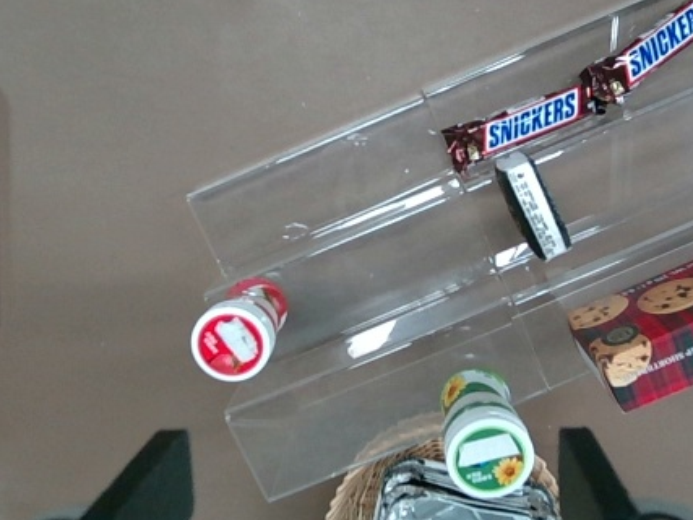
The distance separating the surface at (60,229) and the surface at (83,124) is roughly 9.6 centimeters.
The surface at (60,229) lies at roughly 60.4 centimeters from the camera.
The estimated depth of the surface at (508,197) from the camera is 46.3 centimeters.
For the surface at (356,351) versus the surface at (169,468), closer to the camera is the surface at (169,468).
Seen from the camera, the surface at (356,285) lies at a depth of 58.8 centimeters.
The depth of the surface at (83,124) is 58.0 centimeters.
